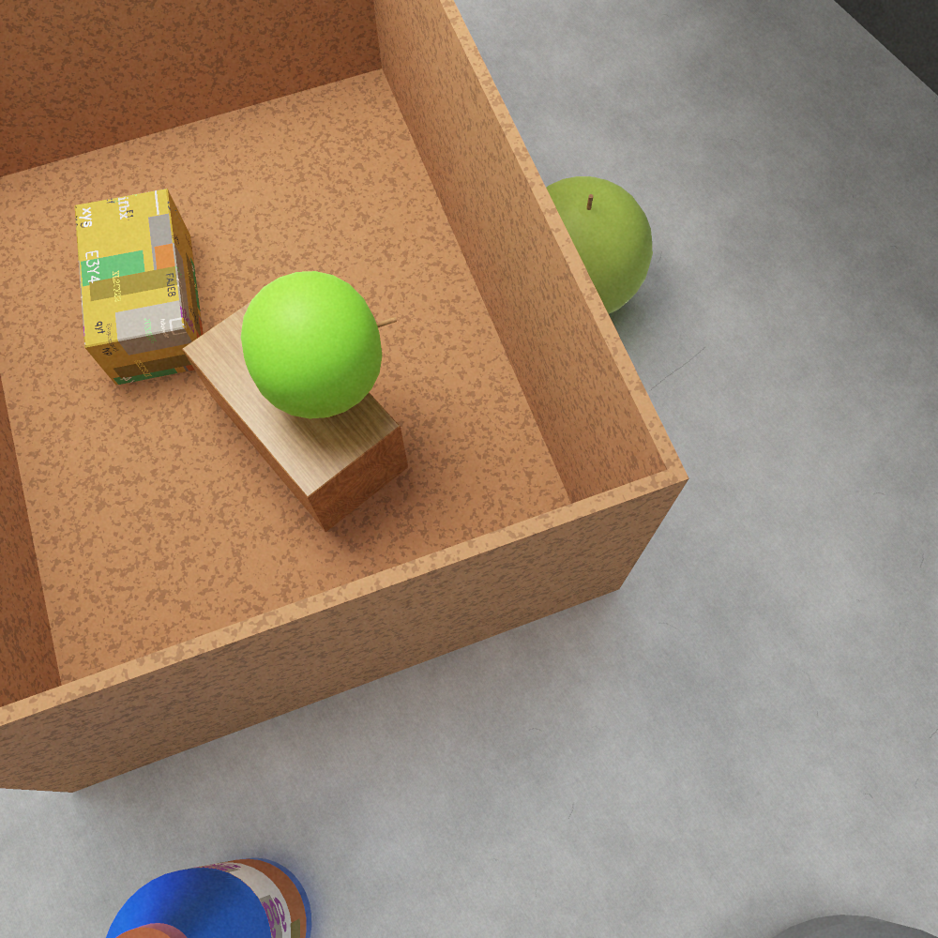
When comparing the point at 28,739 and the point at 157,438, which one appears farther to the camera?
the point at 157,438

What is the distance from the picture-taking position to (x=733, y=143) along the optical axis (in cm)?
59.3

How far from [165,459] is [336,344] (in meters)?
0.167

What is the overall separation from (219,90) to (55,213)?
0.435 ft

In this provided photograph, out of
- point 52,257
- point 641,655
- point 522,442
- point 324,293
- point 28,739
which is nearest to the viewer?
point 28,739

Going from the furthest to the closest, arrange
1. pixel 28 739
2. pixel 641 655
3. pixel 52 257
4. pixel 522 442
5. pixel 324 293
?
1. pixel 52 257
2. pixel 522 442
3. pixel 641 655
4. pixel 324 293
5. pixel 28 739

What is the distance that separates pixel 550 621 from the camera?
0.477 metres

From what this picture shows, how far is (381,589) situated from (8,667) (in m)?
0.214

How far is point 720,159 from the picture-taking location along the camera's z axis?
58.8 centimetres

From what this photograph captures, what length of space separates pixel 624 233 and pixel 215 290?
9.91 inches

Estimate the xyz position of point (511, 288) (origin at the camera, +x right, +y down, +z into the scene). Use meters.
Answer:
(0.022, -0.094, 0.465)

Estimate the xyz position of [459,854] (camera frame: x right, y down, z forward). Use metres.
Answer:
(-0.005, 0.189, 0.435)

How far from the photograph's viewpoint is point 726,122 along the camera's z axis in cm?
60.0

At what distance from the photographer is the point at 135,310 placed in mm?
492

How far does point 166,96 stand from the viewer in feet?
1.880

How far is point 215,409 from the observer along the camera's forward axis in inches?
20.51

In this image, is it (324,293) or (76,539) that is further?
(76,539)

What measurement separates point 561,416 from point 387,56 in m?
0.291

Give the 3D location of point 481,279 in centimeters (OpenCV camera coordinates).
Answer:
(0.8, -11.3, 53.0)

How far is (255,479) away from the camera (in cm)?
50.5

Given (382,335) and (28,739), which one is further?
(382,335)

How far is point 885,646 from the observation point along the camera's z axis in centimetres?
47.1

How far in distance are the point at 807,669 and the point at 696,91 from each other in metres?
0.392
